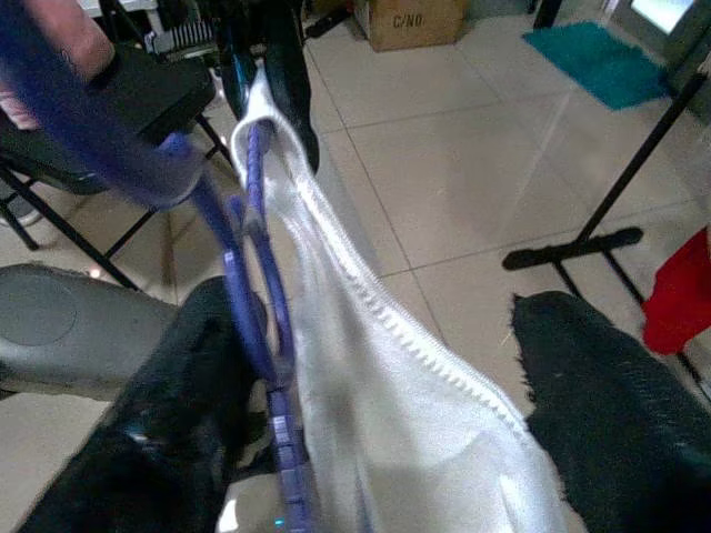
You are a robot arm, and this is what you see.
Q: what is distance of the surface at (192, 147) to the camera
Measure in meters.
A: 0.065
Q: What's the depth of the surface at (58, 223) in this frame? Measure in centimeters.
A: 87.4
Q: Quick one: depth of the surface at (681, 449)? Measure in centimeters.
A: 5.5
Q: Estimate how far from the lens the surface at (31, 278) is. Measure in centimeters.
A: 30.4
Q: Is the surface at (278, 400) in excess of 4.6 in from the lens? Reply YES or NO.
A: NO
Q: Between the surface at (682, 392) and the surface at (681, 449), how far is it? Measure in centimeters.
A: 1.1
